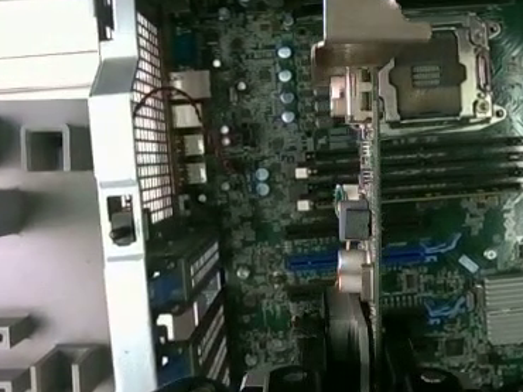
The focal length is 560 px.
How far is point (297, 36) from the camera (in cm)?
36.0
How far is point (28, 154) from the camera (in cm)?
33.9
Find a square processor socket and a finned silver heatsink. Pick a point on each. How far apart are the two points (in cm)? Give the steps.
Square processor socket: at (436, 82), depth ~ 36.1 cm
Finned silver heatsink: at (520, 310), depth ~ 36.5 cm
Offset in the image plane ~ 16.0 cm
Depth offset = 36.5 - 36.1 = 0.4 cm
Distance = sqrt(offset in the image plane**2 + depth offset**2) = sqrt(16.0**2 + 0.4**2) = 16.0 cm
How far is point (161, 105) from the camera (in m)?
0.320
